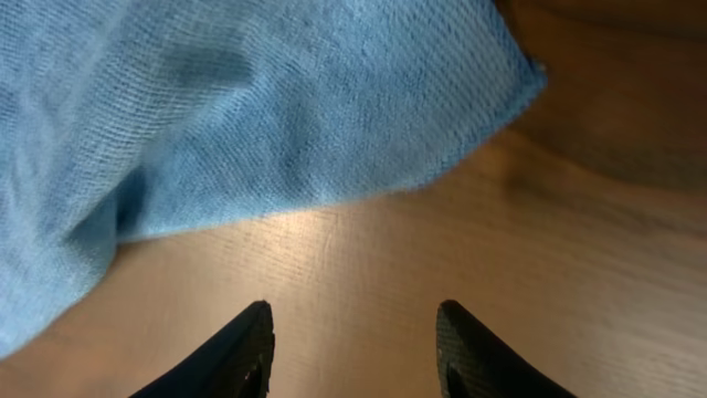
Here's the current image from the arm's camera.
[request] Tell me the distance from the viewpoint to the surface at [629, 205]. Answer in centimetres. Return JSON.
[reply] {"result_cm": 11.0}
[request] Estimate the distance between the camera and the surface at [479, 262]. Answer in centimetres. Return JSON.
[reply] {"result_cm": 13.0}
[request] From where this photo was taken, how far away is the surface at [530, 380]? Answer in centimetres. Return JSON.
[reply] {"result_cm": 6.1}
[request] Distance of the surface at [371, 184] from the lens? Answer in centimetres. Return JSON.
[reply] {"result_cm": 11.9}
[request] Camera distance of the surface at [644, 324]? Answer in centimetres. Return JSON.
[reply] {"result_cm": 12.9}
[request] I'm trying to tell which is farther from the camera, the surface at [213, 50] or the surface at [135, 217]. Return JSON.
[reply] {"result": "surface at [135, 217]"}
